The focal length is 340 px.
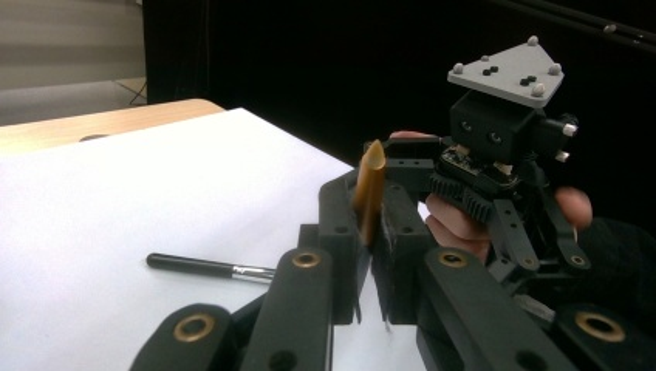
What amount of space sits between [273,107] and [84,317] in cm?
114.7

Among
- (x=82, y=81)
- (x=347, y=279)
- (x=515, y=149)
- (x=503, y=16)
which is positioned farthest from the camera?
(x=82, y=81)

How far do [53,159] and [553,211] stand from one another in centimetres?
46.6

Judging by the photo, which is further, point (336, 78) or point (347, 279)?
point (336, 78)

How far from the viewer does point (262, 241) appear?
35.5 cm

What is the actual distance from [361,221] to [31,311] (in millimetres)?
267

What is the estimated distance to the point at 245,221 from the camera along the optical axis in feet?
1.225

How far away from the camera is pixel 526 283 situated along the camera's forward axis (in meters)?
0.156

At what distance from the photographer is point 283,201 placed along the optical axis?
16.84 inches

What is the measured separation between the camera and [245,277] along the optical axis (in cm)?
30.3

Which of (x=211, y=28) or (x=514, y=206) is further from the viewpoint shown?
(x=211, y=28)

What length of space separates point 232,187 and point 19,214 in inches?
7.86

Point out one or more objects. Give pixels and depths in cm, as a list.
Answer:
- thin brush (370,189): 8.8 cm

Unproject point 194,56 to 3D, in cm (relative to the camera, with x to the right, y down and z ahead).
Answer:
(-55.5, -53.5, 138.2)

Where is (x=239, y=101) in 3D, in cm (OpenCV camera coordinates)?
(-37.8, -35.7, 141.8)

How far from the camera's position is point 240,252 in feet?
1.095

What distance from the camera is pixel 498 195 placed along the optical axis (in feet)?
0.639

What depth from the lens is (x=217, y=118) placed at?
1.884ft
